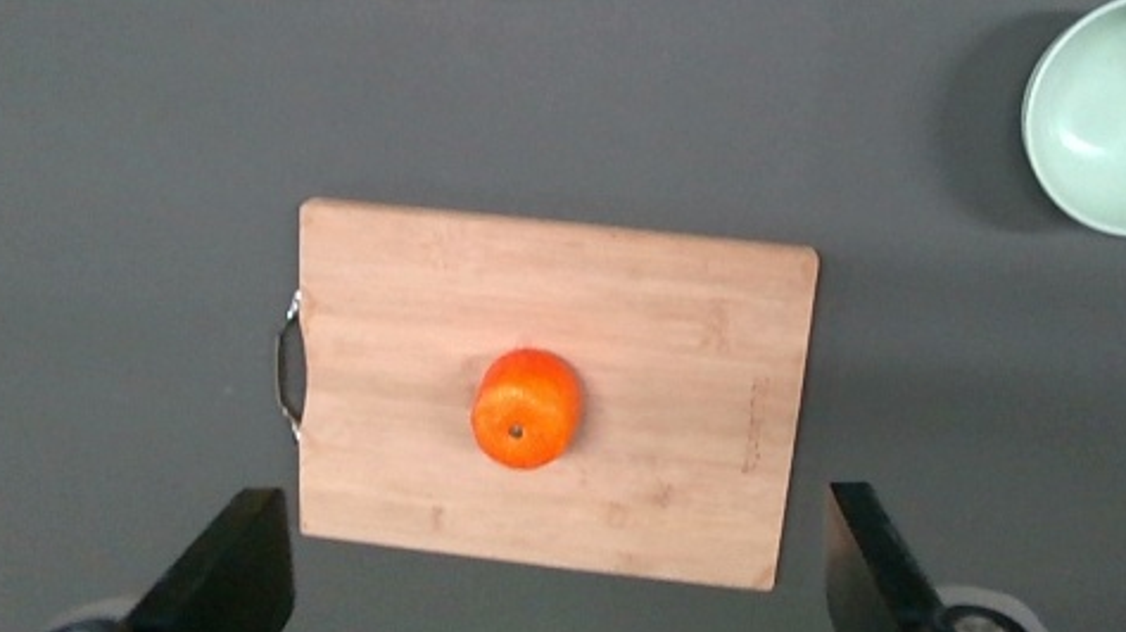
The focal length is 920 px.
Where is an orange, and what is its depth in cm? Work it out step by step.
Pixel: (526, 414)
Edge pixels: (500, 462), (555, 354)
Span in the image = √((555 − 500)² + (462 − 354)²) = 121 px
Actual span ≈ 7.3 cm
Depth = focal length × actual span / span in the image = 920 × 7.3 / 121 = 55.5 cm
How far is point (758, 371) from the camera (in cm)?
58.5
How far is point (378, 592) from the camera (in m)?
0.65
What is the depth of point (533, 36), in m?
0.57
